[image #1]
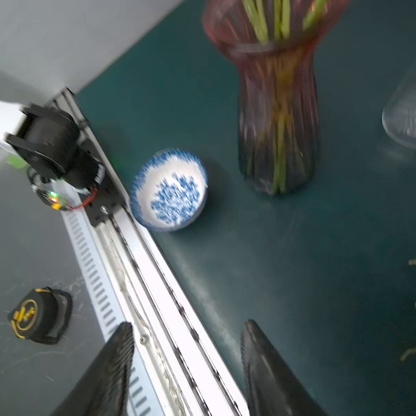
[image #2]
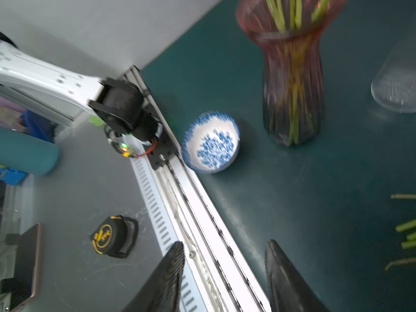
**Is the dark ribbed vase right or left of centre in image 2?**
Right

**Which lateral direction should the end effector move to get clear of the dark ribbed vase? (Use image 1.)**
Left

